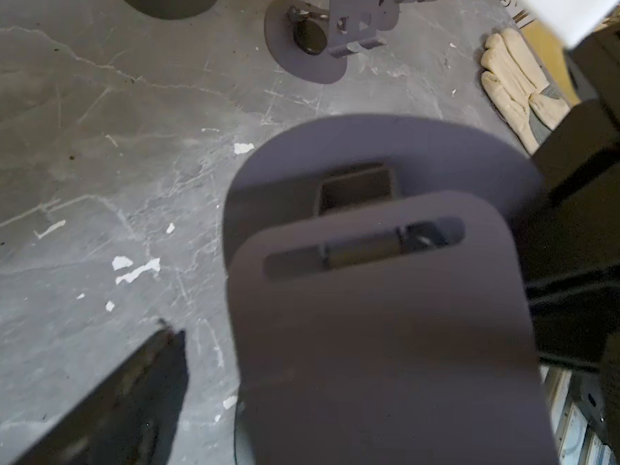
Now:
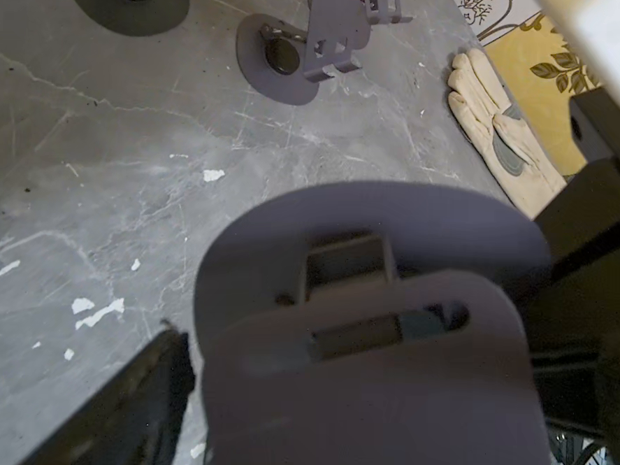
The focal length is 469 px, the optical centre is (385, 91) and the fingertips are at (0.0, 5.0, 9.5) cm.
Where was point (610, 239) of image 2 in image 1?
[592, 168]
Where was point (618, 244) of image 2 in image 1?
[598, 172]
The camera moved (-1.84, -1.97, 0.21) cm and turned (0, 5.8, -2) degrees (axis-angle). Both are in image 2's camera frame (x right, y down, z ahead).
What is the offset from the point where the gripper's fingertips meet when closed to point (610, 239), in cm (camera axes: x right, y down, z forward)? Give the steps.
Same point in image 1: (592, 168)
Lens distortion: small
With the camera's turn undone = (592, 168) rotated by (0, -5.8, 2) degrees = (535, 171)
Parallax in x = 535 - 610 = -75 px
Pixels from centre = 535 - 385 = 150 px
Depth = (focal length · move right - pixels from centre · move ahead) / parallax = (469 · (-1.84) - 150 · 0.21) / (-75) = (-862.96 - 31.5) / (-75) = -894.46 / (-75) = 11.9 cm
Right of the camera ≈ 5.7 cm
Down from the camera ≈ 3.5 cm
From the fingertips = (right, down, depth) - fingertips = (5.7, 3.5, 11.9) - (0.0, 5.0, 9.5) = (5.7, -1.5, 2.4) cm
Between the fingers? no
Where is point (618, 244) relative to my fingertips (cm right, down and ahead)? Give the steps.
Same point in image 1: (598, 172)
Lens distortion: small
With the camera's turn undone = (598, 172) rotated by (0, -5.8, 2) degrees = (540, 175)
Parallax in x = 540 - 618 = -78 px
Pixels from centre = 540 - 385 = 155 px
Depth = (focal length · move right - pixels from centre · move ahead) / parallax = (469 · (-1.84) - 155 · 0.21) / (-78) = (-862.96 - 32.55) / (-78) = -895.51 / (-78) = 11.5 cm
Right of the camera ≈ 5.7 cm
Down from the camera ≈ 3.5 cm
From the fingertips = (right, down, depth) - fingertips = (5.7, 3.5, 11.5) - (0.0, 5.0, 9.5) = (5.7, -1.5, 2.0) cm
Between the fingers? no
